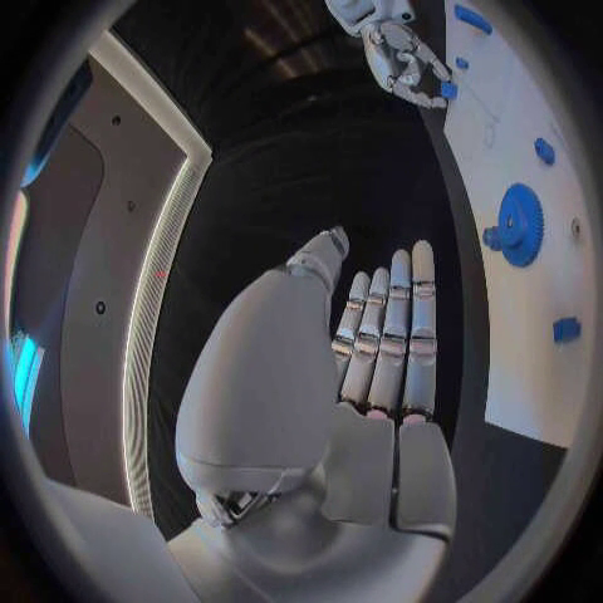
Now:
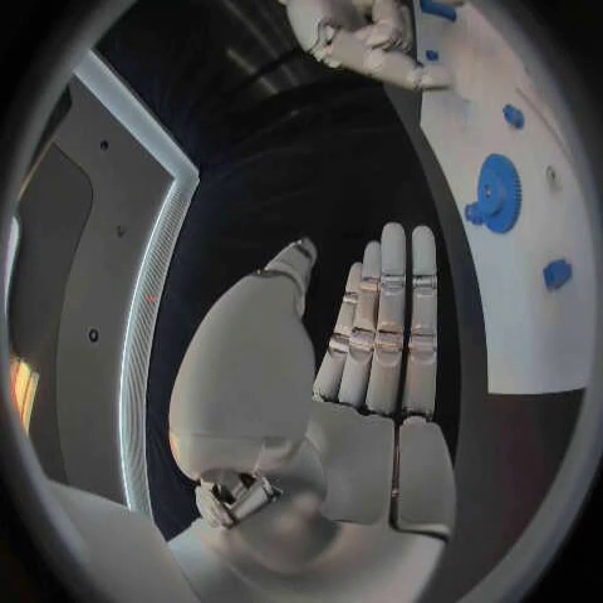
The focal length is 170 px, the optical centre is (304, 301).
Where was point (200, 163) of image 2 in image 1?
[213, 142]
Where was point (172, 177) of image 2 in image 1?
[184, 154]
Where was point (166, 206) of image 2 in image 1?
[177, 183]
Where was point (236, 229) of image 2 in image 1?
[248, 211]
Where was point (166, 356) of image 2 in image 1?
[171, 332]
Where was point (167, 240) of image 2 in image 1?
[177, 217]
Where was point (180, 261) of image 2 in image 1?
[189, 239]
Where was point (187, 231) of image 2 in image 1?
[198, 209]
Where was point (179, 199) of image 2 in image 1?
[190, 176]
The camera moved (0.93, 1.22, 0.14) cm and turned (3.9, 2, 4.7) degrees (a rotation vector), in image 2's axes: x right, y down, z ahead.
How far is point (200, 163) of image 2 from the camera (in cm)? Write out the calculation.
Match in image 1: (213, 142)
Lens distortion: too large to triangulate
Estimated depth ≈ 144.9 cm
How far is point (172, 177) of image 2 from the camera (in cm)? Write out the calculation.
Match in image 1: (184, 154)
Lens distortion: too large to triangulate
Estimated depth ≈ 126.5 cm
